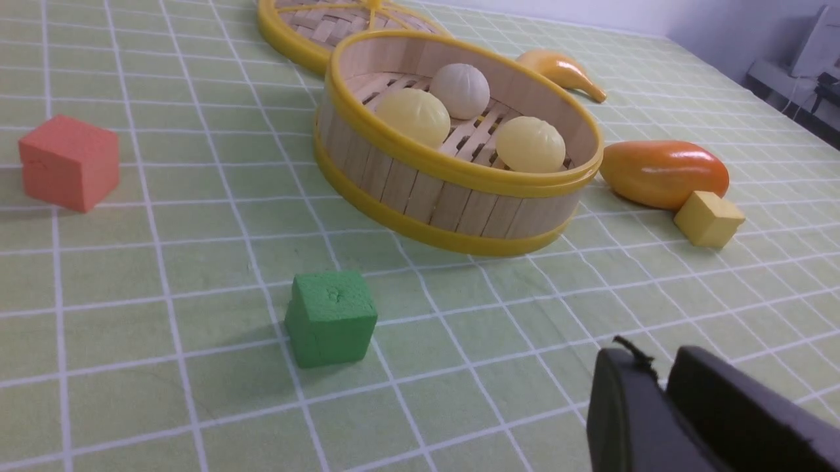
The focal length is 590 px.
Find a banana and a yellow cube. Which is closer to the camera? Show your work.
Banana: at (552, 64), depth ≈ 66.4 cm
Yellow cube: at (710, 218), depth ≈ 48.6 cm
Compare the depths: 48.6 < 66.4
Closer to the camera: yellow cube
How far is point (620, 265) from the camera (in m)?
0.442
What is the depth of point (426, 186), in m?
0.373
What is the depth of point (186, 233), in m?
0.336
